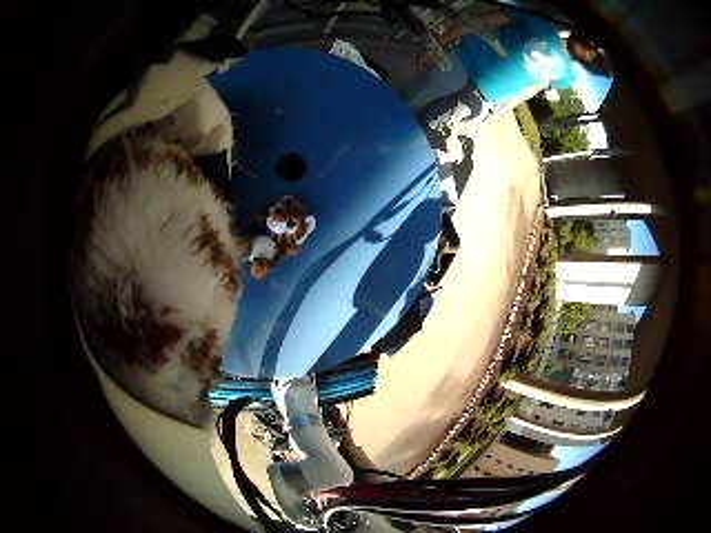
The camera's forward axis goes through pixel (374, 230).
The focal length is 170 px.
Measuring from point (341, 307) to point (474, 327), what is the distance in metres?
2.595

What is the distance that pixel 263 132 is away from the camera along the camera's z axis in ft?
1.016

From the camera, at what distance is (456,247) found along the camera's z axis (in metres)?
1.344

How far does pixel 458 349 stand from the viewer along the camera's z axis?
6.367 feet

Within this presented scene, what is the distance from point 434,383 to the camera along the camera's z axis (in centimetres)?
171.8

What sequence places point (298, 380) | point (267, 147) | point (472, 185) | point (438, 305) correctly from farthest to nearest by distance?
point (472, 185), point (438, 305), point (298, 380), point (267, 147)

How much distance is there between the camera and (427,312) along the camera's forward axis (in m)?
0.994

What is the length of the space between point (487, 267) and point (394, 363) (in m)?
2.015

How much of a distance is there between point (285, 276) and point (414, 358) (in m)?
1.761

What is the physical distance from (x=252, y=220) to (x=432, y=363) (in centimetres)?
221.7

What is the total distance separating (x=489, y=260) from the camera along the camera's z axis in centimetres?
234.8

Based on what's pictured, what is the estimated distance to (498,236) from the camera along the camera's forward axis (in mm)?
2563

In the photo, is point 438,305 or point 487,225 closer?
point 438,305

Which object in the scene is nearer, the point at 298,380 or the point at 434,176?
the point at 298,380

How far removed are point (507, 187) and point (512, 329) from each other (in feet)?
10.670

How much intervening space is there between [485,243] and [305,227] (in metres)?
2.749

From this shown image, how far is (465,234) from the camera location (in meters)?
2.022

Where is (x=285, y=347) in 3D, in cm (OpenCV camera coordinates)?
(-20.8, 24.5, 34.3)

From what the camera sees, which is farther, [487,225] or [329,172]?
[487,225]

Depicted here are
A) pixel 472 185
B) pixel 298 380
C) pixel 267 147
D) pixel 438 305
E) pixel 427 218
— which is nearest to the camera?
pixel 267 147

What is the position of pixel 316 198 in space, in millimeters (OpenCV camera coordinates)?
(-131, -116, 384)

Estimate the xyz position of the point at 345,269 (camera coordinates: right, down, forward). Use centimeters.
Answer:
(-6.5, 5.8, 42.2)

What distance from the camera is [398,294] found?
1.665 ft
